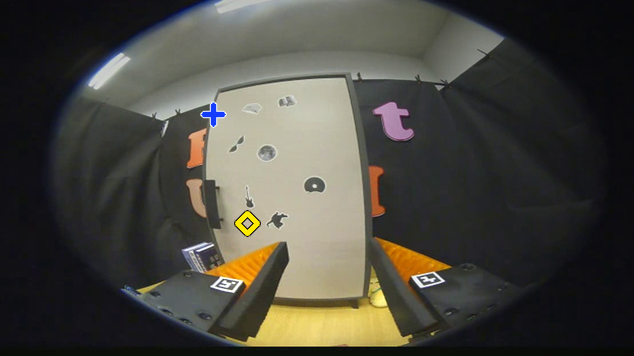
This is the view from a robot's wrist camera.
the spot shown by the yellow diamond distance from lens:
39.0 cm.
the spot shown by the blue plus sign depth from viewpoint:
41.4 cm.
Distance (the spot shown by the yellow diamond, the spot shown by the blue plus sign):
32.6 cm.
